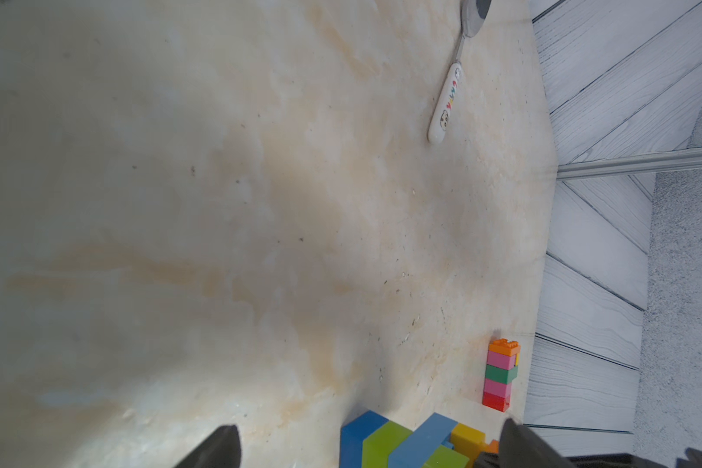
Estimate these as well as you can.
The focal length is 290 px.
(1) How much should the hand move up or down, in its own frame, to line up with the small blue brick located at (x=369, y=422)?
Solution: down by 9.2cm
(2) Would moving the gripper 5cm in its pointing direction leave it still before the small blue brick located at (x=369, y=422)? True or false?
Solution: true
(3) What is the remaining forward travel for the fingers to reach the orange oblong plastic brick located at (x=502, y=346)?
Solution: 27.5cm
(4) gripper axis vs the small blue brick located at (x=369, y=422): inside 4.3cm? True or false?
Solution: false
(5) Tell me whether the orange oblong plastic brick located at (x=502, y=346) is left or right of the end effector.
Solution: right
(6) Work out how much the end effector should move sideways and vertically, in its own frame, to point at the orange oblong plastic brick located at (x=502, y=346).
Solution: right by 20.5cm and down by 20.2cm
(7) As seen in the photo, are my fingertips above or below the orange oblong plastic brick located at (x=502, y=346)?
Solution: below
